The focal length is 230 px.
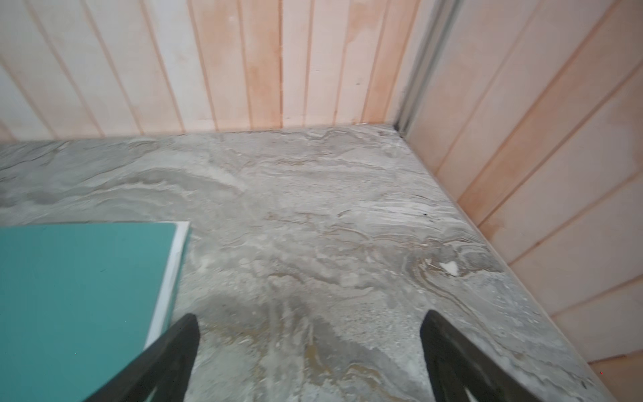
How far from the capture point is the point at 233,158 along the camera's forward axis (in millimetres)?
390

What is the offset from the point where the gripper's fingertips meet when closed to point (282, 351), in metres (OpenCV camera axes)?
(-0.021, 0.084, 0.115)

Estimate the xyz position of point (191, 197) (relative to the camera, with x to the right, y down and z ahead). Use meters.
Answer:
(-0.165, 0.001, 0.324)

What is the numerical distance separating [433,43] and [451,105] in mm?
114

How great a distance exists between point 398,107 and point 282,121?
0.27 metres

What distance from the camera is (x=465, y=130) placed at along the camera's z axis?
0.40m

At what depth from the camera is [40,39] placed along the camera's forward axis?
333 mm

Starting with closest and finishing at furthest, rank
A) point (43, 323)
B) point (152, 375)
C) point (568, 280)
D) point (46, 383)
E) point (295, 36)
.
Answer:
point (152, 375) → point (46, 383) → point (43, 323) → point (568, 280) → point (295, 36)

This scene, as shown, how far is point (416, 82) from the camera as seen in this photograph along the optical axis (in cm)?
46.4

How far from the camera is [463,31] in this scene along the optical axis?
38.4 cm

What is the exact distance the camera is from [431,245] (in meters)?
0.30

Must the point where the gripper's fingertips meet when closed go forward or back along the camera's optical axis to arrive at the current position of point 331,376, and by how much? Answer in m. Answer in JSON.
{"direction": "forward", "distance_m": 0.105}

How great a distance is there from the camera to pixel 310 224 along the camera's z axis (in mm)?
307

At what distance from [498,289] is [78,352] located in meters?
0.43

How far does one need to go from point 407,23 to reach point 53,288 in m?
0.62

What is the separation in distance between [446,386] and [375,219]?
248 mm

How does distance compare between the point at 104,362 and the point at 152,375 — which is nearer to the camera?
the point at 152,375

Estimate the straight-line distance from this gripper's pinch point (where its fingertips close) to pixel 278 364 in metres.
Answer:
0.14

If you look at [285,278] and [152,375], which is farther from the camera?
[285,278]

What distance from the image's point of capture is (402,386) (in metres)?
0.20

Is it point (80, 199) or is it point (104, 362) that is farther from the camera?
point (80, 199)

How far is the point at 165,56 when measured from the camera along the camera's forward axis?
381 millimetres

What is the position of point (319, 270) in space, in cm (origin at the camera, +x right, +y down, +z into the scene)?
(1.5, 8.1, 26.4)

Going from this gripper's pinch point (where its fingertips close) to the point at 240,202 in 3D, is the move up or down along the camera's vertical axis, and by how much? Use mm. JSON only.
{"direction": "up", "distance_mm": 44}

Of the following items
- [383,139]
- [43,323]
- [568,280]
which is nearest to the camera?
[43,323]

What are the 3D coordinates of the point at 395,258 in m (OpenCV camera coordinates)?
(0.111, 0.072, 0.281)

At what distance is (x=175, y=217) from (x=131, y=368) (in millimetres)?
263
